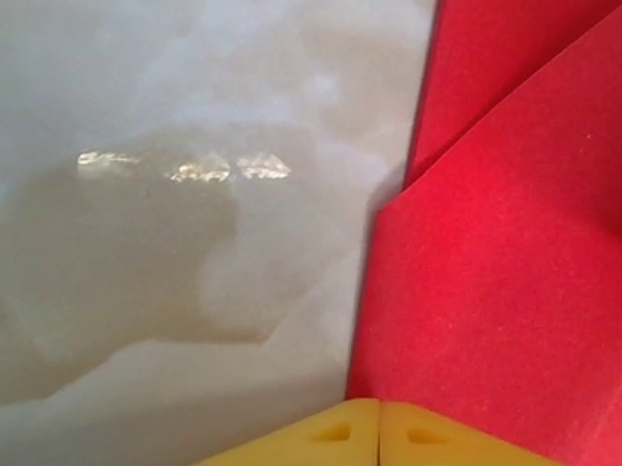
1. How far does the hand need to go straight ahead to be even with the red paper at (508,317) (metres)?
0.018m
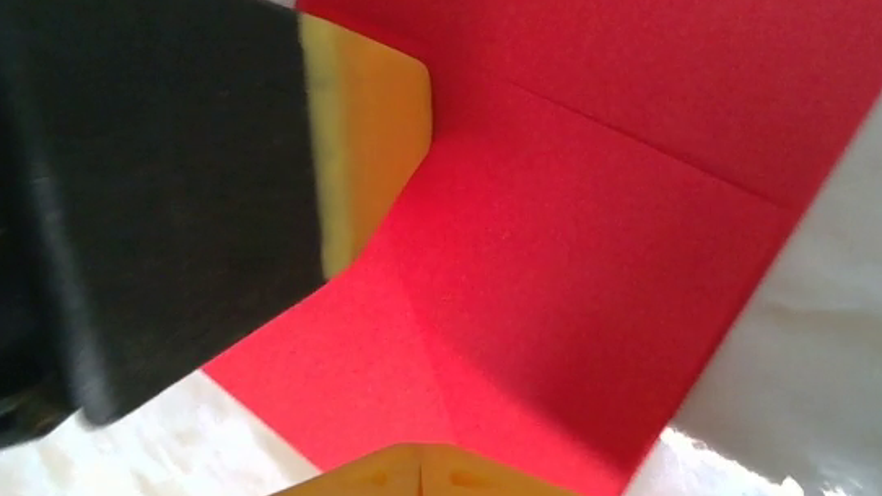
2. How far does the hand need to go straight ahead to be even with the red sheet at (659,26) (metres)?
0.027m
